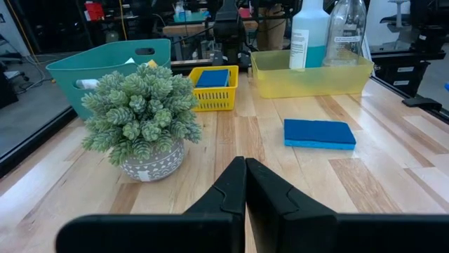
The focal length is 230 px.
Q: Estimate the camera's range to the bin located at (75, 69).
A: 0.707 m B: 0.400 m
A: B
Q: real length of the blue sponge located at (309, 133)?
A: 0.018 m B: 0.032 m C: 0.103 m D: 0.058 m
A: C
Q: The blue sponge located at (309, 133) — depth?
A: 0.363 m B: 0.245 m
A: A
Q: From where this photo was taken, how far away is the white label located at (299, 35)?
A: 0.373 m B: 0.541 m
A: B
